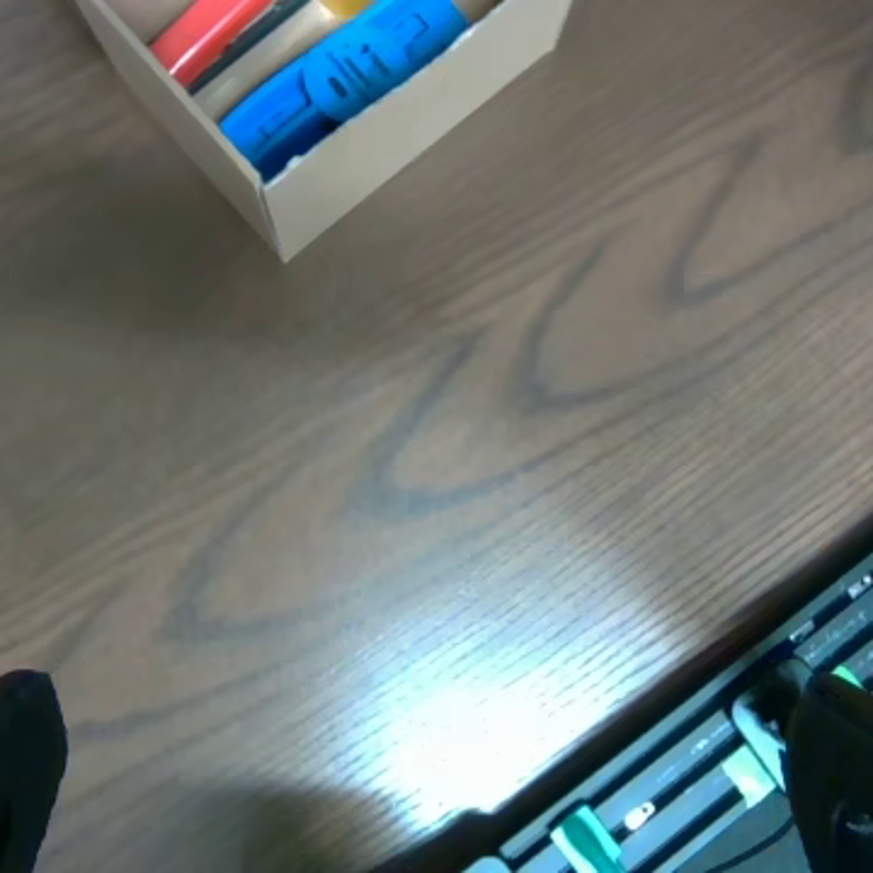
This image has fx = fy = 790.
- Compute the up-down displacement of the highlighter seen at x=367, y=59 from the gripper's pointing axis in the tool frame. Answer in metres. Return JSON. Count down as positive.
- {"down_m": -0.069}
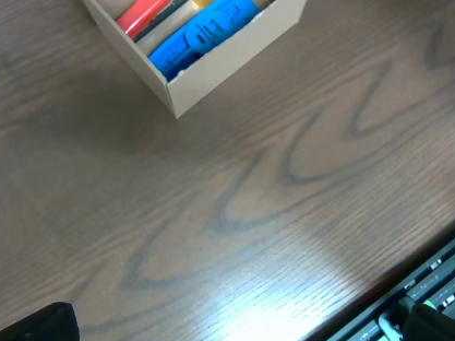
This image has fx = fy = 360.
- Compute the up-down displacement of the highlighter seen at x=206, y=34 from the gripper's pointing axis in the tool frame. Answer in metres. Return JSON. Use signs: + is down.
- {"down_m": -0.062}
